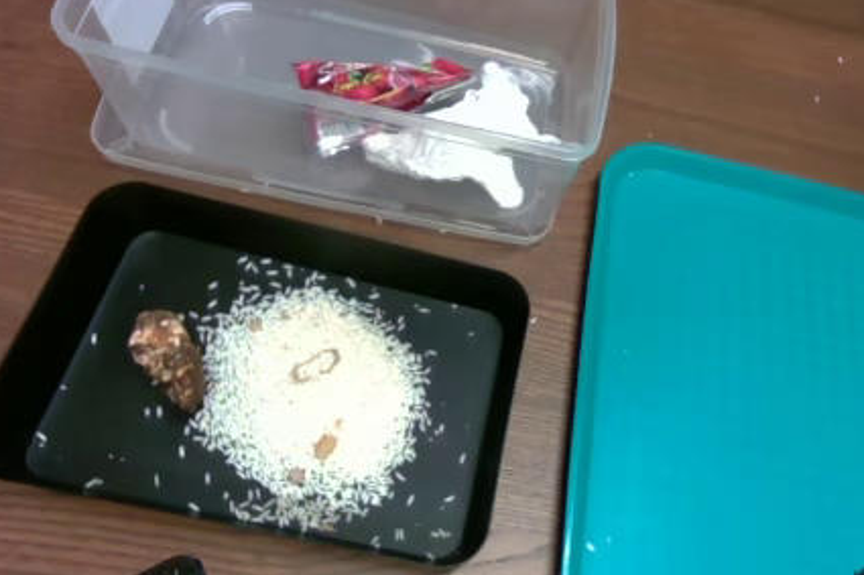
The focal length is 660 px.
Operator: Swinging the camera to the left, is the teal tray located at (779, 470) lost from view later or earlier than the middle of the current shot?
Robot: earlier
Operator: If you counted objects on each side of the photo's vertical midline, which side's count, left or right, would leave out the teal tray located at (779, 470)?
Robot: left
